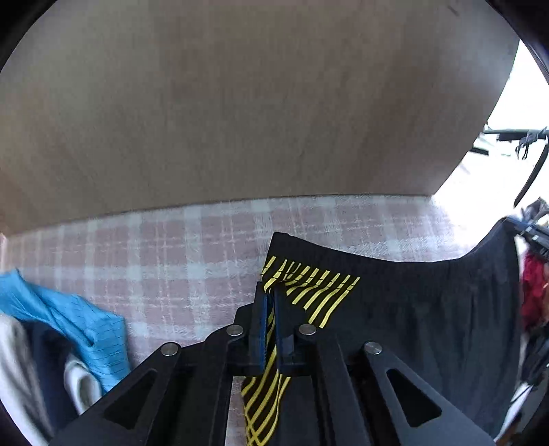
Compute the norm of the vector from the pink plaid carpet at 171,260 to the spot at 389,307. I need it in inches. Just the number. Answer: 6.8
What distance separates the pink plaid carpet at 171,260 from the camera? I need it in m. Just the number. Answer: 0.145
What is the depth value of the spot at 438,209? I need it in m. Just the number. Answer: 0.161
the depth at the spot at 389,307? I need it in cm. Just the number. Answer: 14.1
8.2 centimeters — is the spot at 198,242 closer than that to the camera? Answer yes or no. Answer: no
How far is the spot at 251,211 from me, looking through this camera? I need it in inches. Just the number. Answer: 6.2
